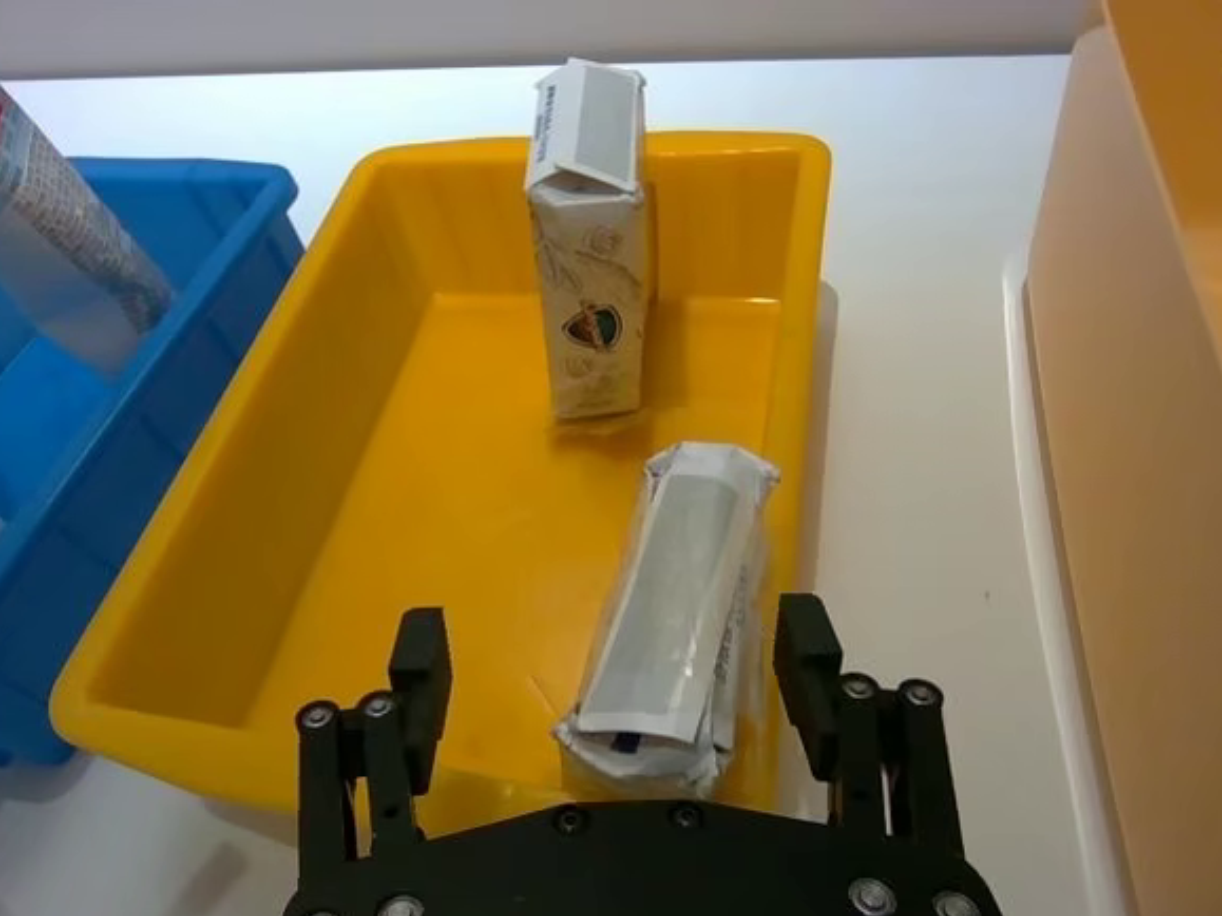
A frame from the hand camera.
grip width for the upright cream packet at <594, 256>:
3.5 centimetres
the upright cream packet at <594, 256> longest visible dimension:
12.0 centimetres
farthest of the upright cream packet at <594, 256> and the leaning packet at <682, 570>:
the upright cream packet
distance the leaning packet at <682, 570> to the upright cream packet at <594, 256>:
13.0 centimetres
